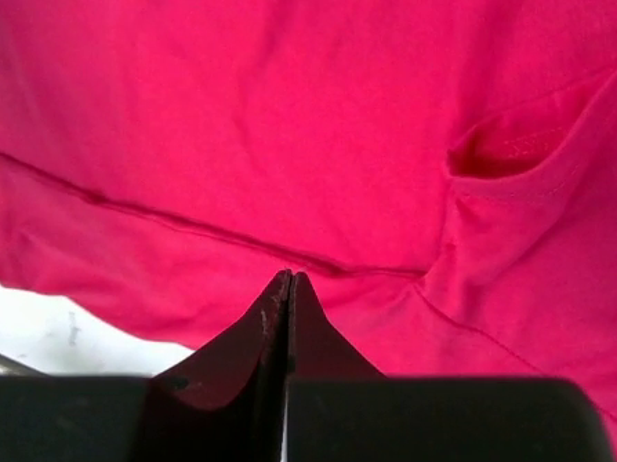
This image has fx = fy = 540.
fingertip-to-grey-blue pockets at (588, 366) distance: grey-blue pockets not visible
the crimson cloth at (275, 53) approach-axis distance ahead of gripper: 6 inches
